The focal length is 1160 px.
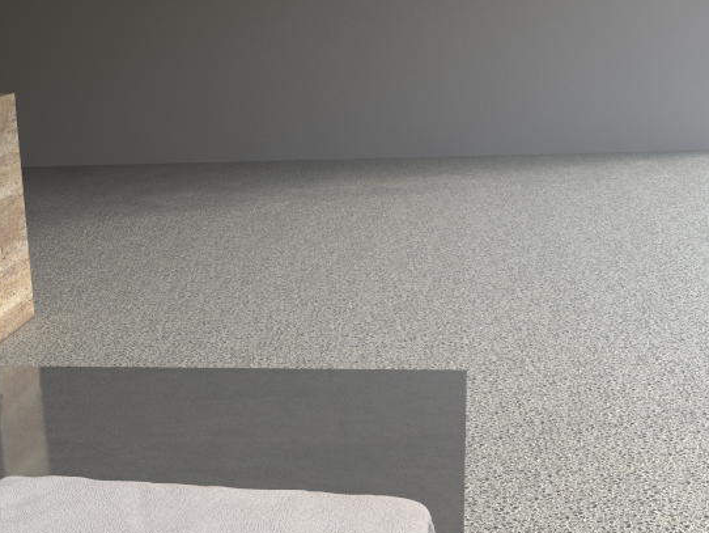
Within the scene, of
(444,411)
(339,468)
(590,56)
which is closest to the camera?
(339,468)

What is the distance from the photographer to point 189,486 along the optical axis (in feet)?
2.61

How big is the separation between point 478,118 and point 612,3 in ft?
3.04

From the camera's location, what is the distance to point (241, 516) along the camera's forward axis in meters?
0.75

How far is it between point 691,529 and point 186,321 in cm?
176

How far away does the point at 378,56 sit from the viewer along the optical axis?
253 inches

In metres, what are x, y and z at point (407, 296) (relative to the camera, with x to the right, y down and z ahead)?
(0.16, 0.09, 3.66)

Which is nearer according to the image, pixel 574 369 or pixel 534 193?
pixel 574 369

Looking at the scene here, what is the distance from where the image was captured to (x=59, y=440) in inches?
101

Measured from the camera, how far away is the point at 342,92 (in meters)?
6.49

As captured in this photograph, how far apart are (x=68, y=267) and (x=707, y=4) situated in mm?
3774

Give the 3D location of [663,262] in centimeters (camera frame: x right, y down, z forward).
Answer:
(103, -2, 398)

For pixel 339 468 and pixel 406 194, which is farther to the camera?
pixel 406 194

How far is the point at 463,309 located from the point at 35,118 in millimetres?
4008

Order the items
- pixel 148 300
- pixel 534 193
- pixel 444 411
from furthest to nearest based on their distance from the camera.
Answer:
pixel 534 193, pixel 148 300, pixel 444 411

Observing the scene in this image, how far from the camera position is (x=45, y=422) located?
8.78 ft

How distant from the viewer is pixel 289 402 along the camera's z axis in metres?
2.76

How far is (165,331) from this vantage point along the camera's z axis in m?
3.36

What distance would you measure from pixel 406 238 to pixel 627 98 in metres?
2.40

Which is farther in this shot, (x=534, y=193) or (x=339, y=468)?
(x=534, y=193)

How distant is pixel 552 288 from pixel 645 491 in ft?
4.88

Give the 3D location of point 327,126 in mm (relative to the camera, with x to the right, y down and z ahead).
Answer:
(-152, -791, 6537)

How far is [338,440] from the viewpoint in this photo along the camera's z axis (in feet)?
8.30
